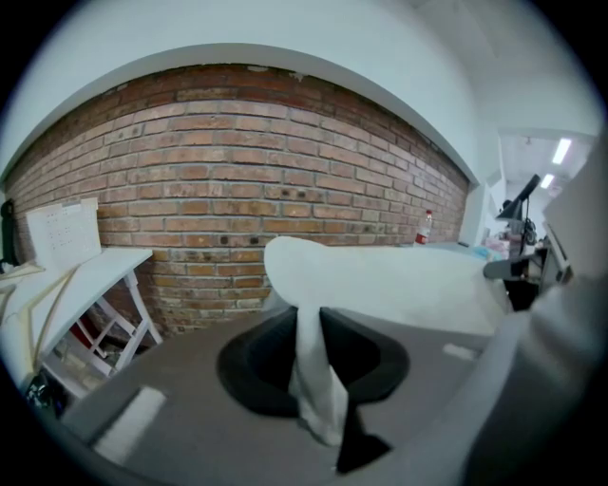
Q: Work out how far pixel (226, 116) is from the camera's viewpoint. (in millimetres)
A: Roughly 349 mm from the viewpoint.
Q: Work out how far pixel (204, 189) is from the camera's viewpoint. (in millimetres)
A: Roughly 402 mm from the viewpoint.
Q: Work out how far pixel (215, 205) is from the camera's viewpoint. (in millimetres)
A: Roughly 428 mm from the viewpoint.
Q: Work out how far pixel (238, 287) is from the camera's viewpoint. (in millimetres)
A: Roughly 536 mm from the viewpoint.
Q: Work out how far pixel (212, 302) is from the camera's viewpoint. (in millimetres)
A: Roughly 517 mm from the viewpoint.
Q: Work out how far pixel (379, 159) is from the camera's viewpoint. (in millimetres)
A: Roughly 565 mm from the viewpoint.
